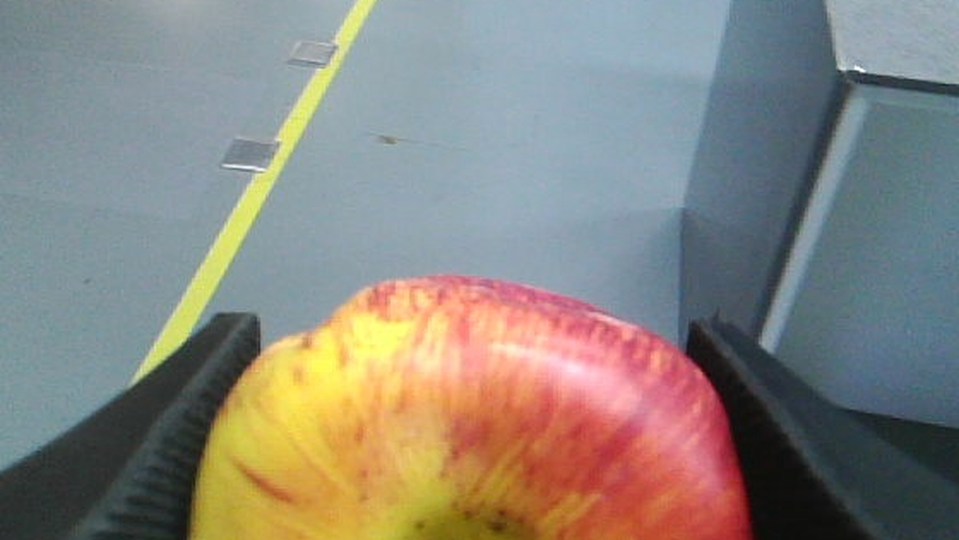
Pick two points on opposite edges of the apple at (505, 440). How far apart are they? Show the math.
Actual size ≈ 5.8 cm
Opposite edges: (208, 440), (730, 440)
Apparent size = 730 - 208 = 522 px
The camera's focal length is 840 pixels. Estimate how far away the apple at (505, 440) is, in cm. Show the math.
Depth = focal length × actual size / apparent size = 840 × 5.8 / 522 = 9.3 cm
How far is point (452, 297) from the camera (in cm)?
10.0
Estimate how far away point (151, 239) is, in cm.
183.7
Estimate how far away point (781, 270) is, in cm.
94.9
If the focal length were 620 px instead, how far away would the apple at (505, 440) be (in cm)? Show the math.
Depth = focal length × actual size / apparent size = 620 × 5.8 / 522 = 6.9 cm
